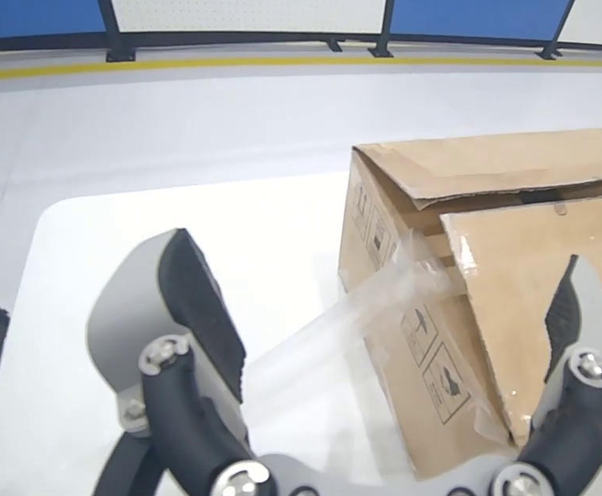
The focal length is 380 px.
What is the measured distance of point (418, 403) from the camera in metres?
0.25

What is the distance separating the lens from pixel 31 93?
6.326 feet

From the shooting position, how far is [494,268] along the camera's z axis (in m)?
0.18

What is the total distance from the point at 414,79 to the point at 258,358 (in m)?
2.27

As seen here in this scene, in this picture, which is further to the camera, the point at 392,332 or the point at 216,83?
the point at 216,83

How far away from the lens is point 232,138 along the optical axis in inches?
67.90

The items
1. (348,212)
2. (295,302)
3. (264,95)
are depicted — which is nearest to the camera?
(348,212)

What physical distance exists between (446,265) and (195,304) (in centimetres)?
17.0

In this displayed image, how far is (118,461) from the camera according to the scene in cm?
8.4

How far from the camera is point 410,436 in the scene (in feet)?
0.92

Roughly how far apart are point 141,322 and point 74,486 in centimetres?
29.2

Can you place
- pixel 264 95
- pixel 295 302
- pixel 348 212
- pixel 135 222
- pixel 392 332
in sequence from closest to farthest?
pixel 392 332, pixel 348 212, pixel 295 302, pixel 135 222, pixel 264 95

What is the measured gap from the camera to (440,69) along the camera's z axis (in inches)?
90.76

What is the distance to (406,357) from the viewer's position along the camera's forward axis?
255 mm

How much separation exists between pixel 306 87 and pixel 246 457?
218.6 cm

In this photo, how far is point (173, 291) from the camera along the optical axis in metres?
0.10

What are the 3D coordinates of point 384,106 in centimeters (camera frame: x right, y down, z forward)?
(44.2, -76.1, 196.5)

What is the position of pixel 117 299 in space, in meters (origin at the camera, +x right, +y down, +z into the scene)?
(-0.040, 0.011, 0.092)

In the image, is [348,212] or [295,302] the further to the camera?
[295,302]

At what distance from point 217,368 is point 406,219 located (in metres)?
0.18

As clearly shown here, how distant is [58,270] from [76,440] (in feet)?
0.59

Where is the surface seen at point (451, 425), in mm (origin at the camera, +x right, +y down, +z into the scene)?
(85, 104, 206)
